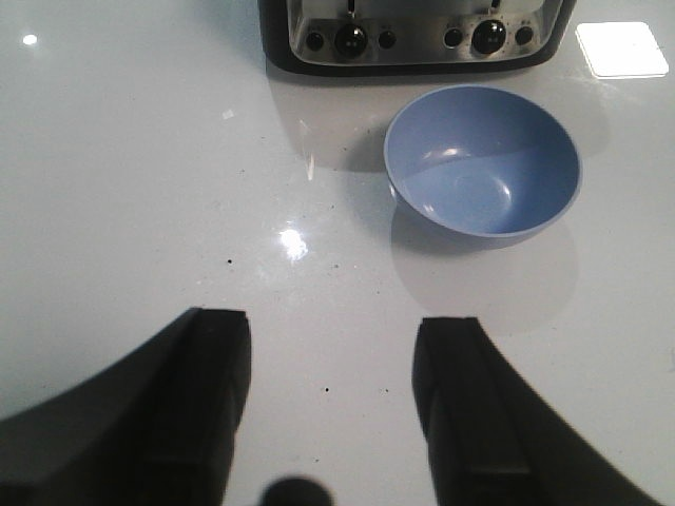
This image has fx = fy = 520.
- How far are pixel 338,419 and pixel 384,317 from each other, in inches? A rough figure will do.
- I get 3 in.
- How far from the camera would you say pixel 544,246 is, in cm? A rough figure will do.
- 39 cm or so.
